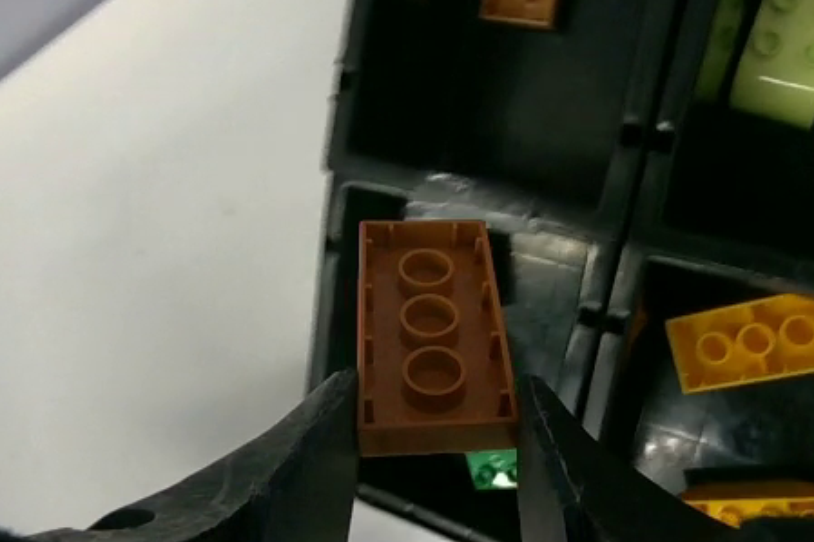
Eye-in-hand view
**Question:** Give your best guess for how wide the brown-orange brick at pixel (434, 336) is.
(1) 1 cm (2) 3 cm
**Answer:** 2

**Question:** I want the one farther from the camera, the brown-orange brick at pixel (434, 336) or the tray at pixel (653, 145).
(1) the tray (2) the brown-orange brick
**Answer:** 1

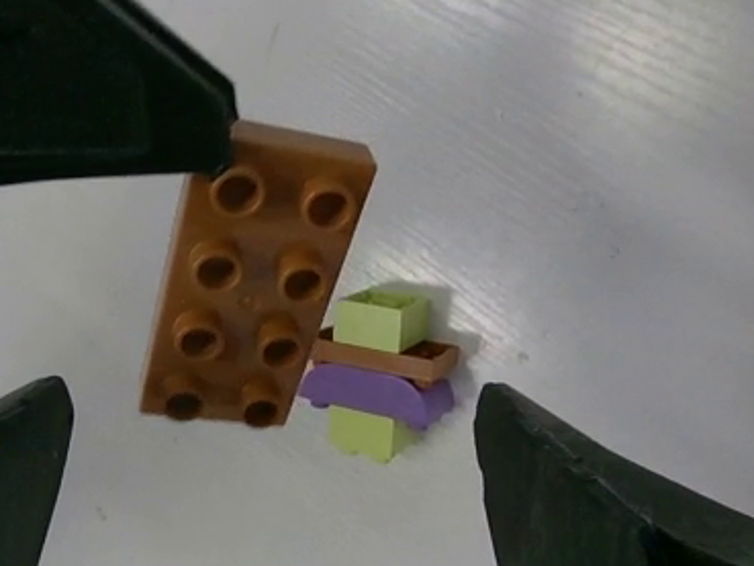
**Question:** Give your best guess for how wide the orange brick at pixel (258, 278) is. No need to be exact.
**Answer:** 3 cm.

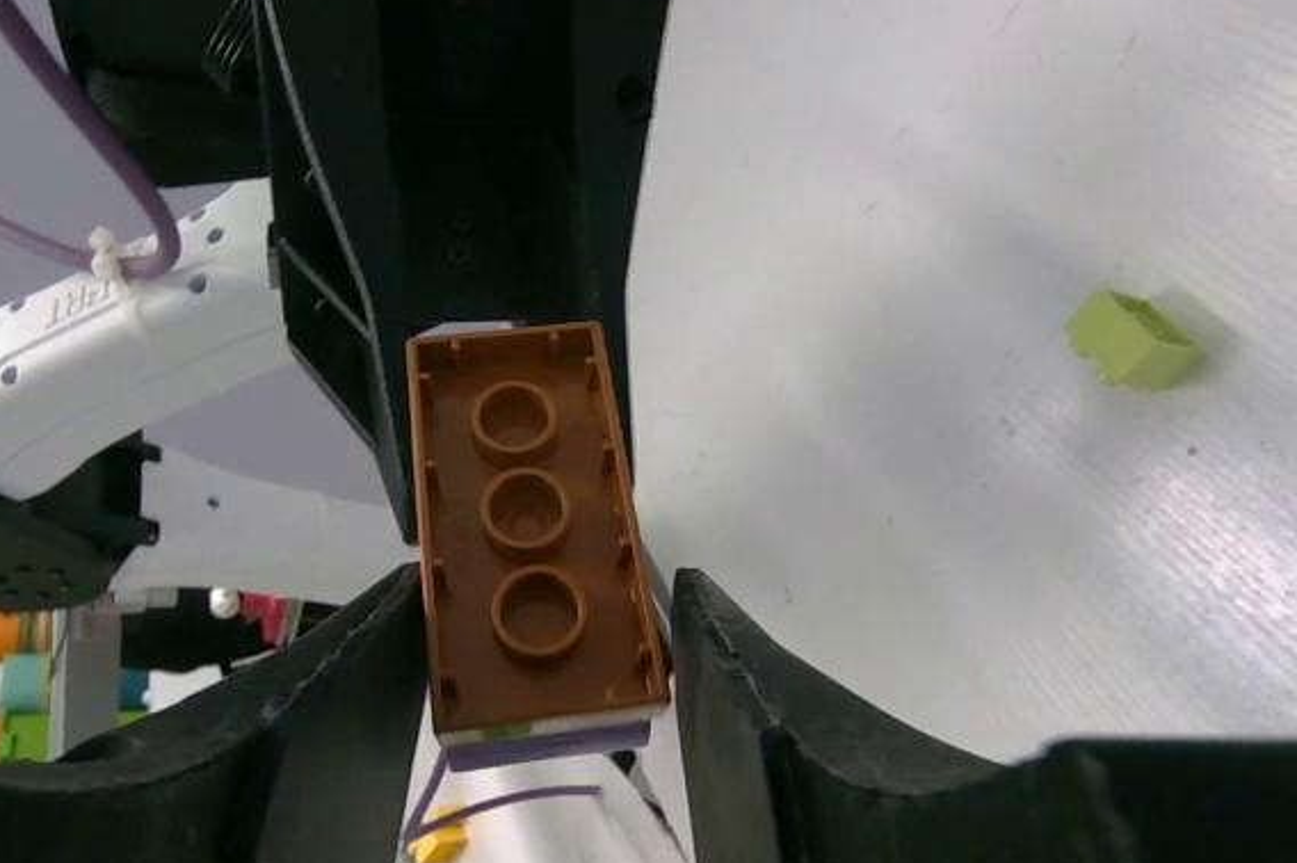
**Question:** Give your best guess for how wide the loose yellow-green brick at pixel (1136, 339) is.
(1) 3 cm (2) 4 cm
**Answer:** 2

